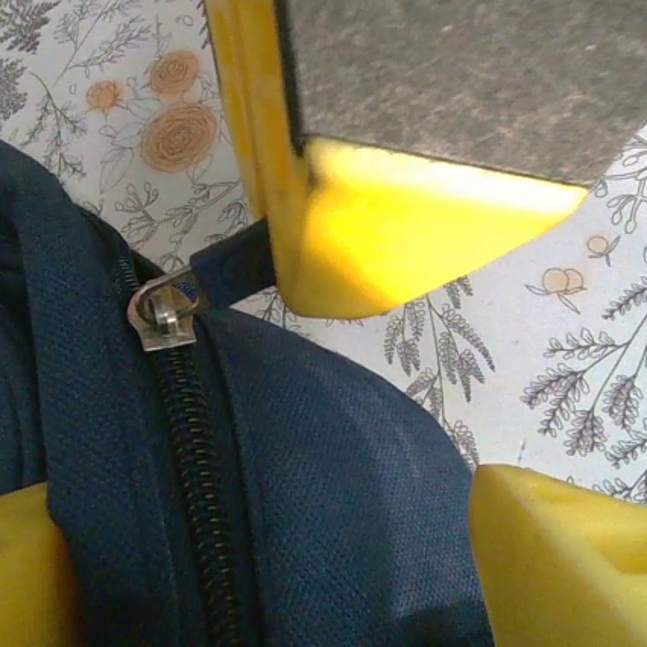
Question: gripper to the zipper at x=190, y=435: go left or go right?
Answer: Left.

Question: Along the direction of approach, how far does the zipper at x=190, y=435 lie ahead of the tips?
Answer: Approx. 0.5 centimeters.

Question: What's the depth to the backpack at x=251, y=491?
Answer: Approx. 9.5 centimeters.

Question: To line the hand up with the backpack, how far left or right, and how far up or down?
Answer: Left: 0.6 centimeters / up: 0.0 centimeters.

